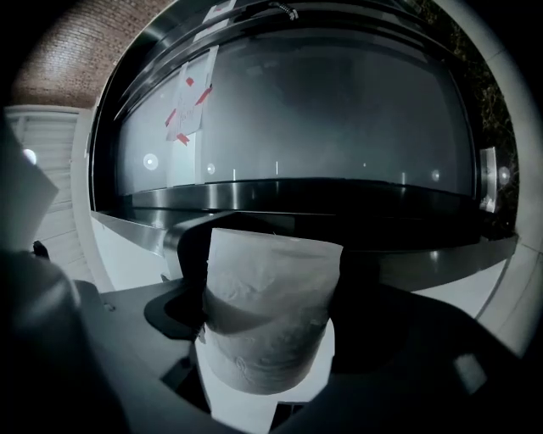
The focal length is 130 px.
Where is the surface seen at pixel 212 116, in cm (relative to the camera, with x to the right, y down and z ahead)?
(-22.1, -37.2, 38.1)

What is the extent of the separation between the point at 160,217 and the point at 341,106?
85.3 cm

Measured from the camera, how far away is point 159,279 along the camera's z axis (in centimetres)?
37.2

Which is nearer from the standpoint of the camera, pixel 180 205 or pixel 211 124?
pixel 211 124

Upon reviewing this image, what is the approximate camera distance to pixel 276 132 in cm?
34.1

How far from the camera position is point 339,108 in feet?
0.900

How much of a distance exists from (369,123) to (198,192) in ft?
1.974

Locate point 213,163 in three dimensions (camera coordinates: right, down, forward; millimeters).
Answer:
(-208, -189, 415)

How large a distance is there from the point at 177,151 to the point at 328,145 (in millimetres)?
594

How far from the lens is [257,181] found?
14.68 inches

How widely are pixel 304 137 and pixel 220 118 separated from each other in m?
0.310

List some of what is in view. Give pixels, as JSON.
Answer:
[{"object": "toilet paper roll", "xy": [267, 297]}]

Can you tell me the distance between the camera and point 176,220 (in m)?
0.485

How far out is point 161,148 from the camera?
0.480 metres

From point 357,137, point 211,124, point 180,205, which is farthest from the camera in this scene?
point 180,205

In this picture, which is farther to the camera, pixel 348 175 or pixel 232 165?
pixel 232 165

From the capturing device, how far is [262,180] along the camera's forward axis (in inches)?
14.73

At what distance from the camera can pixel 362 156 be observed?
28.9 centimetres
